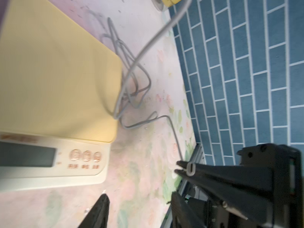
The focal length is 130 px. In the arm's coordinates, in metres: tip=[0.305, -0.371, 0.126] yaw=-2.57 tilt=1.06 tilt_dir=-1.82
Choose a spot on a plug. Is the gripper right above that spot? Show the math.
Plug: at (191, 169)
Going straight down, the gripper lands at: (77, 176)
Offset right in the picture ≈ 0.050 m
Offset up in the picture ≈ 0.012 m
Picture right, in the arm's axes = (cos(yaw), sin(yaw)) = (cos(-2.57), sin(-2.57)) = (-0.841, -0.541)
Picture up, in the arm's axes = (-sin(yaw), cos(yaw)) = (0.541, -0.841)
Move = offset right × picture right + offset up × picture up = 0.050 × (-0.841, -0.541) + 0.012 × (0.541, -0.841) = (-0.036, -0.037) m
Goal = tip + move = (0.305, -0.371) + (-0.036, -0.037) = (0.269, -0.408) m
Length of the move = √((-0.036)² + (-0.037)²) = 0.052 m
Lined up (within 0.02 m)? 0.052 ≥ 0.02, so no
